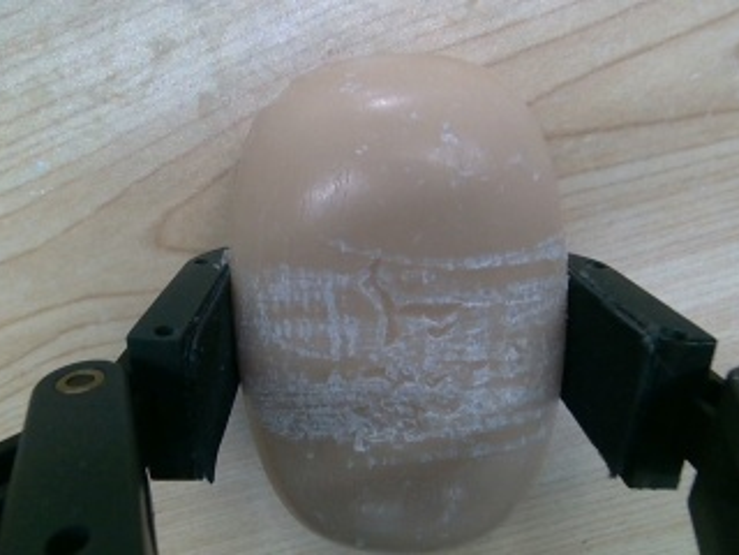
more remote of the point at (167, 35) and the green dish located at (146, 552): Green dish not found
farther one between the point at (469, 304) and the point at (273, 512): point at (273, 512)
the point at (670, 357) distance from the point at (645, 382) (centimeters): 0.5
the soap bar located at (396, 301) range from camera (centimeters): 6.9
